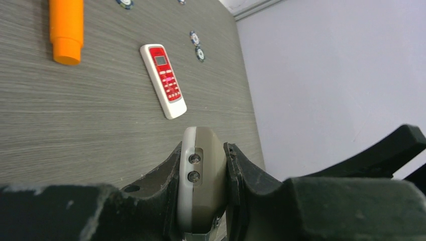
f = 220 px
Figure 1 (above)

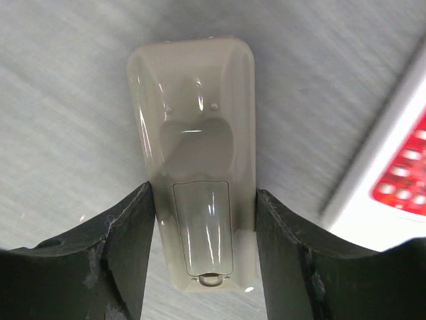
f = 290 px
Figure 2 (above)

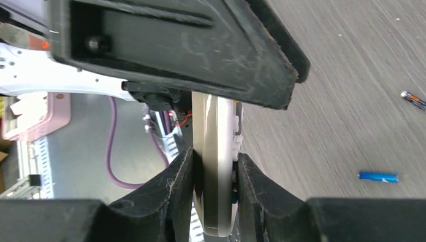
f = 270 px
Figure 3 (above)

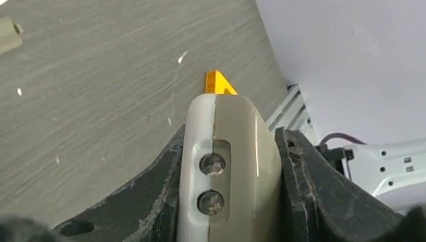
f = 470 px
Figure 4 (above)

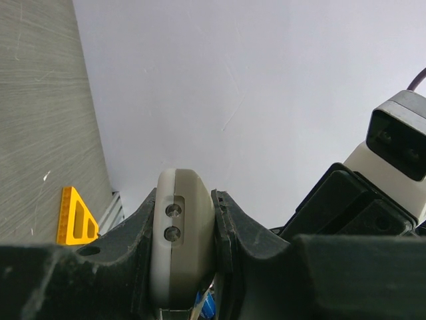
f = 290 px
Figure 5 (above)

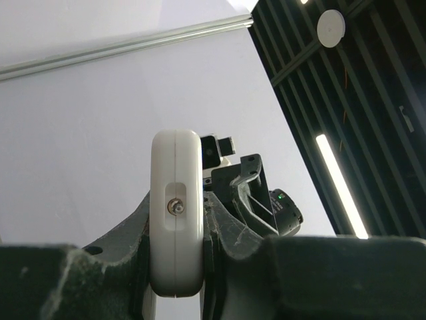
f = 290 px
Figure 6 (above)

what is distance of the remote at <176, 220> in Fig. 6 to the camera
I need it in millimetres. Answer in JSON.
{"answer_mm": 86}
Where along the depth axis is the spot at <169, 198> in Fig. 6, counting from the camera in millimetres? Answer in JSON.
{"answer_mm": 88}
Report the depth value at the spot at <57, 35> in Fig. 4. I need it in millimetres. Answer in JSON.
{"answer_mm": 413}
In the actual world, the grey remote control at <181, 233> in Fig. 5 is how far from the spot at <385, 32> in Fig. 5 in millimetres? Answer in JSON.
{"answer_mm": 857}
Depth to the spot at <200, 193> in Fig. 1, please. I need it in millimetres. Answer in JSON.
{"answer_mm": 90}
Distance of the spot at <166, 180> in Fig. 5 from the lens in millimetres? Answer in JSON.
{"answer_mm": 99}
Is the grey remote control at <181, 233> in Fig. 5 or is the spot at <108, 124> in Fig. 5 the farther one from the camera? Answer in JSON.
{"answer": "spot at <108, 124> in Fig. 5"}
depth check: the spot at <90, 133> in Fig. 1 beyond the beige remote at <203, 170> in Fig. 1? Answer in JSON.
{"answer": true}
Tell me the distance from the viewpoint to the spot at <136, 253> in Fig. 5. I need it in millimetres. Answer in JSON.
{"answer_mm": 72}
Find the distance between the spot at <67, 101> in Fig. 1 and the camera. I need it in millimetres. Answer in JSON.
{"answer_mm": 244}
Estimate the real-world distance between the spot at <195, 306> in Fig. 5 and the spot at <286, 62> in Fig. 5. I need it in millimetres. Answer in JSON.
{"answer_mm": 730}
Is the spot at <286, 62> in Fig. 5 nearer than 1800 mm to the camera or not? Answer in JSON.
{"answer": true}
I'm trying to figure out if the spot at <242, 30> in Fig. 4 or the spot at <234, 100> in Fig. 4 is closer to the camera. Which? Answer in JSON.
{"answer": "spot at <234, 100> in Fig. 4"}
